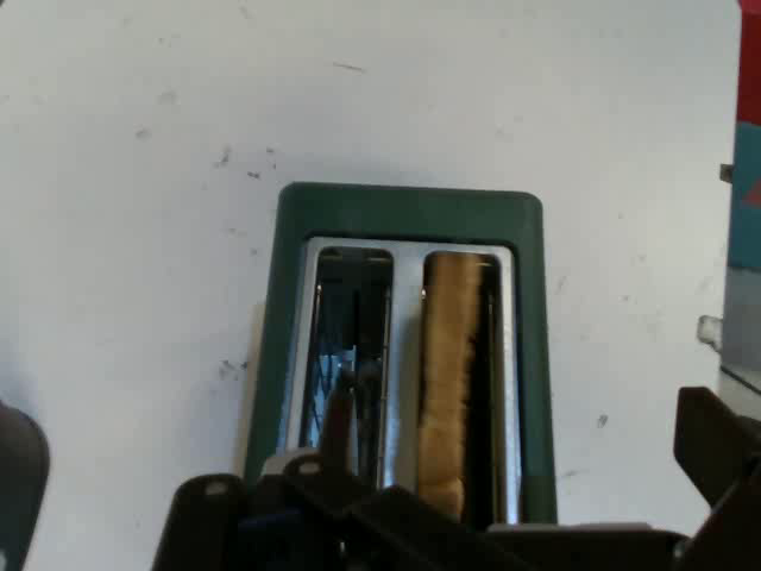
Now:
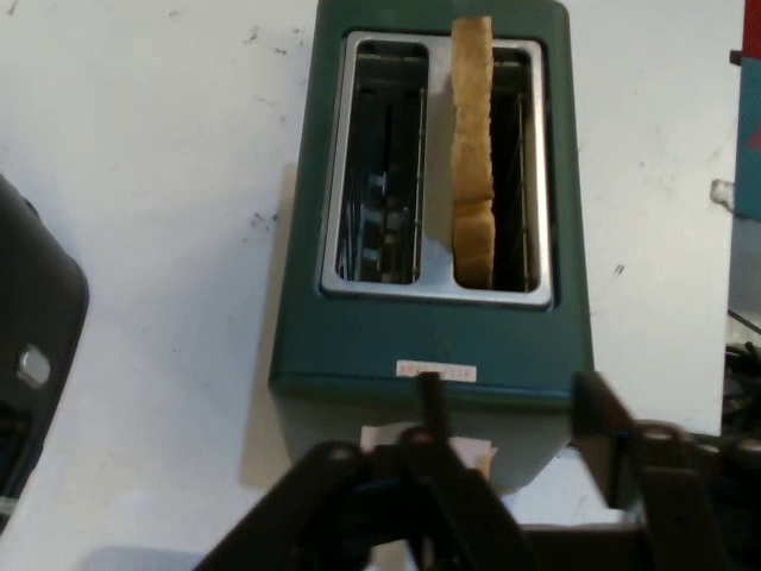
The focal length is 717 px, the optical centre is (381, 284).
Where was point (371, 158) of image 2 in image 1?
[340, 333]
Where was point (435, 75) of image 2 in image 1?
[400, 287]
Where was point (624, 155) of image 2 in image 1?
[608, 288]
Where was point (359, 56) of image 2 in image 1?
[321, 258]
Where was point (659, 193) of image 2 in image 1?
[643, 332]
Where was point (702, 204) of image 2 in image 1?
[688, 341]
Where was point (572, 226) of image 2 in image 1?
[543, 472]
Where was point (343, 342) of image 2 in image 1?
out of view
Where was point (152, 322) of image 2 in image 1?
[116, 490]
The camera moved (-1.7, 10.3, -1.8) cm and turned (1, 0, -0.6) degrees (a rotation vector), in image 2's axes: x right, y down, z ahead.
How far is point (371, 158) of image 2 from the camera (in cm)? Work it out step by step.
In image 1: (340, 333)
Lens distortion: small
With the camera's turn undone = (340, 333) rotated by (-1, 0, 0.6) degrees = (339, 345)
Disparity in y = 345 - 158 = 187 px
Pixels from centre = 345 - 284 = 61 px
Depth = (focal length × move down - pixels from centre × move ahead) / disparity = (717 × 10.3 - 61 × (-1.8)) / 187 = (7385.1 - (-109.8)) / 187 = 7494.9 / 187 = 40.1 cm
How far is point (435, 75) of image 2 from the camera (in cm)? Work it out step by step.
In image 1: (400, 287)
Lens distortion: small
With the camera's turn undone = (400, 287) rotated by (-1, 0, 0.6) degrees = (400, 300)
Disparity in y = 300 - 75 = 225 px
Pixels from centre = 300 - 284 = 16 px
Depth = (focal length × move down - pixels from centre × move ahead) / disparity = (717 × 10.3 - 16 × (-1.8)) / 225 = (7385.1 - (-28.8)) / 225 = 7413.9 / 225 = 33.0 cm
